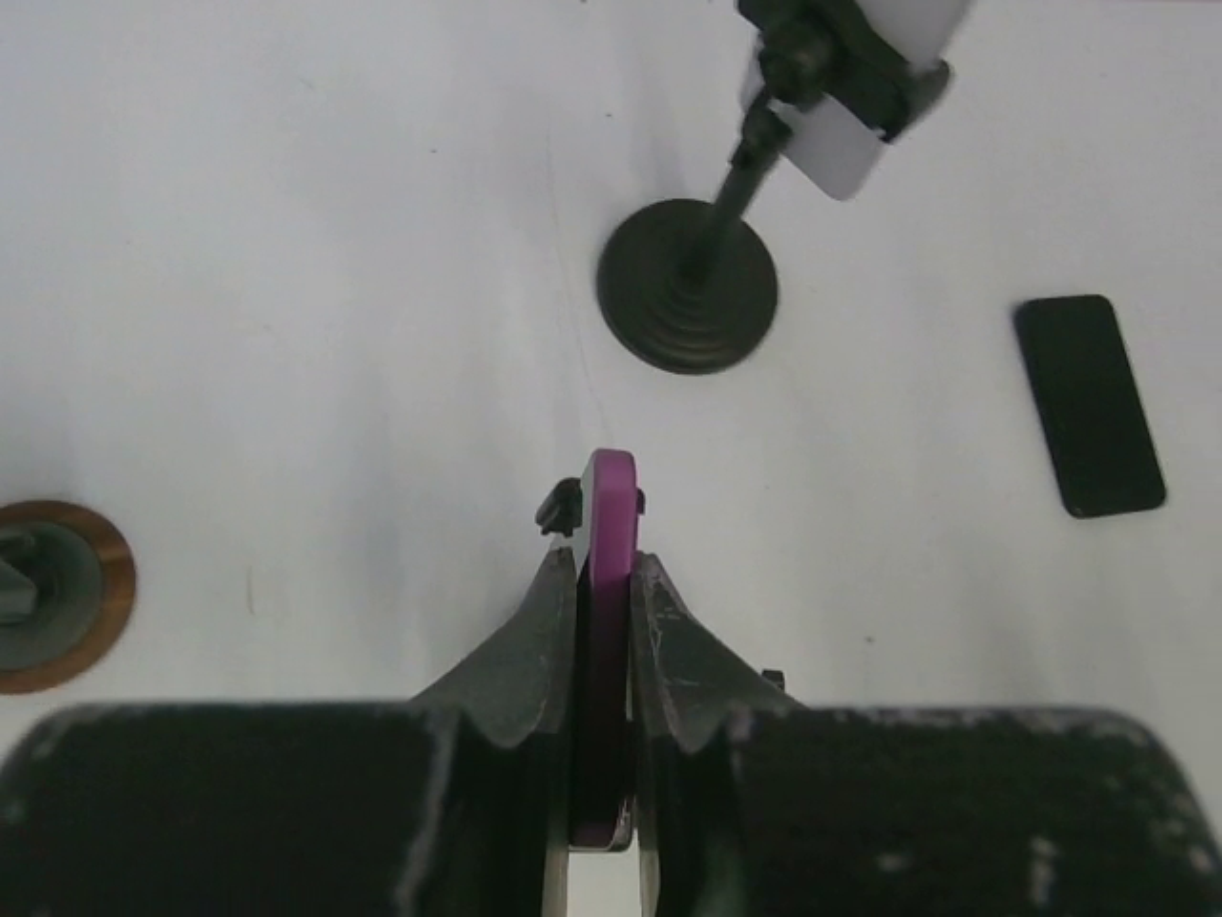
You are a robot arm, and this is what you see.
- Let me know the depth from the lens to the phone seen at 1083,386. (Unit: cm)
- Its depth is about 48.8 centimeters.
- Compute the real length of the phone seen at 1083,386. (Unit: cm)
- Around 14.7 centimeters long.
